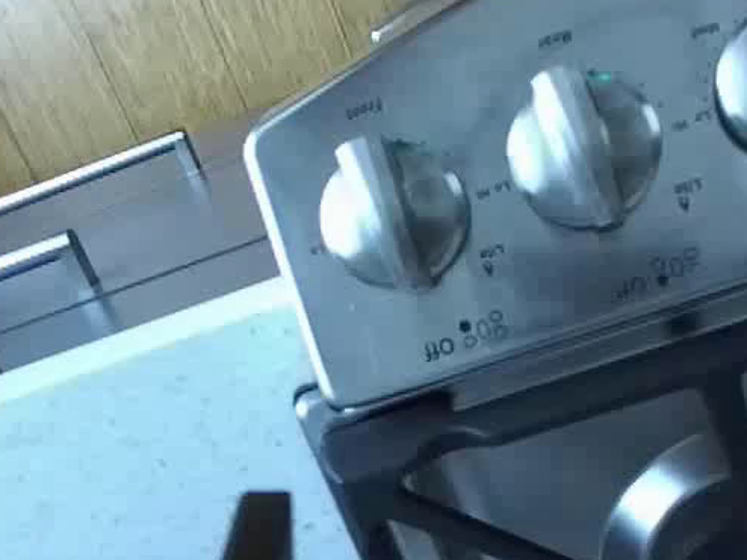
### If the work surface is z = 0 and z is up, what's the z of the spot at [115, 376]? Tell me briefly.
Measured up from the work surface, the spot at [115, 376] is at 0.0 inches.

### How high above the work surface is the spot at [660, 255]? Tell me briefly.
The spot at [660, 255] is 0.9 inches above the work surface.

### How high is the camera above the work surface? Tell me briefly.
The lens's height over the work surface is 15.4 inches.

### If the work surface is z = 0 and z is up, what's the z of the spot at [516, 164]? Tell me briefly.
Relative to the work surface, the height of the spot at [516, 164] is 0.8 inches.

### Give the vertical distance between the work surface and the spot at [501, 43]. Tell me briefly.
The spot at [501, 43] is 0.0 inches above the work surface.

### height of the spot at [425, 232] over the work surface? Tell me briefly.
Relative to the work surface, the height of the spot at [425, 232] is 1.0 inches.

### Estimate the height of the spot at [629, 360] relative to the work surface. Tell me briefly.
Measured up from the work surface, the spot at [629, 360] is at 1.2 inches.

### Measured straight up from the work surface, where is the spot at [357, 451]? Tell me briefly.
The spot at [357, 451] is 1.3 inches above the work surface.

